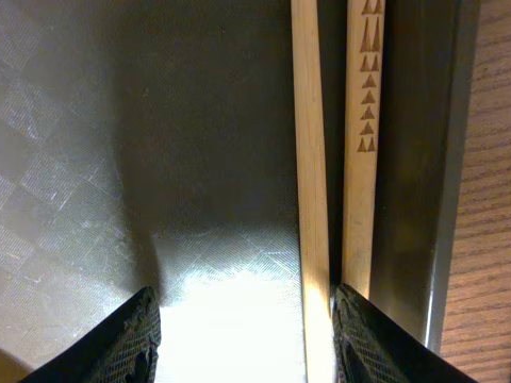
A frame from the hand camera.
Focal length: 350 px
<question>What's the left-right separation from the fingertips to the wooden chopsticks @ (313, 150)? Answer in millimeters. Reply in plain English.</question>
<answer>19 millimetres to the right to line up with the wooden chopsticks @ (313, 150).</answer>
<question>What's the remaining forward stroke to the wooden chopsticks @ (313, 150)? Answer in millimeters. Answer in a sentence.</question>
<answer>The wooden chopsticks @ (313, 150) are 12 millimetres ahead.</answer>
